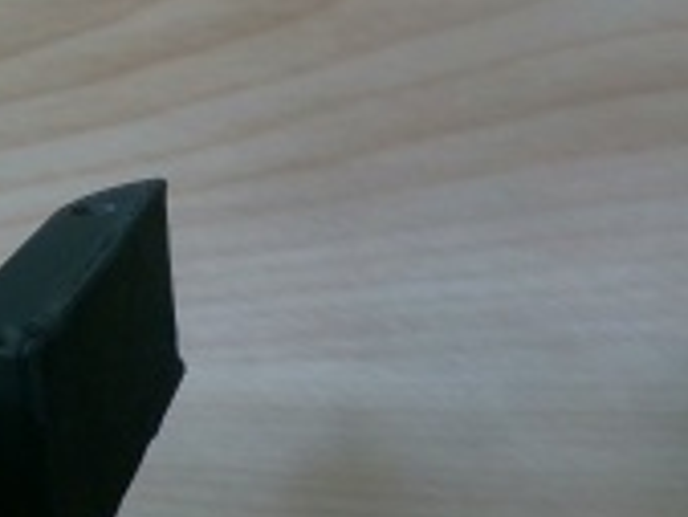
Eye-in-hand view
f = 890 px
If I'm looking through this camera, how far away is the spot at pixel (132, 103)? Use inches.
Approximately 6.3 in.

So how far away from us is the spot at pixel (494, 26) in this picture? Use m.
The depth is 0.147 m.

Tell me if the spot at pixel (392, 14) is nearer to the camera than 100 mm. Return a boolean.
False

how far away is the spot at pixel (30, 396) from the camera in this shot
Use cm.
6.9 cm.

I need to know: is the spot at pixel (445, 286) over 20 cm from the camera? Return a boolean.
False

